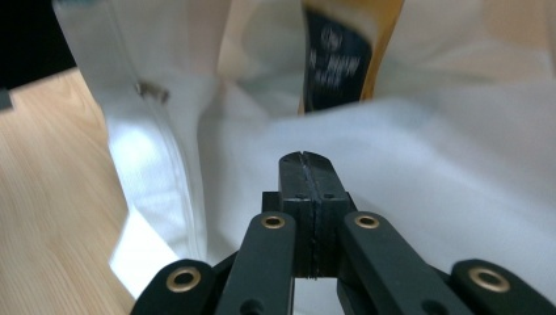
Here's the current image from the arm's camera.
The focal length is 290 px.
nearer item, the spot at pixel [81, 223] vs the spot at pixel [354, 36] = spot at pixel [354, 36]
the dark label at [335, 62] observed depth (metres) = 0.169
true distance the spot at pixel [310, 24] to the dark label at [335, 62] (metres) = 0.026
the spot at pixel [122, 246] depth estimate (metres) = 0.177
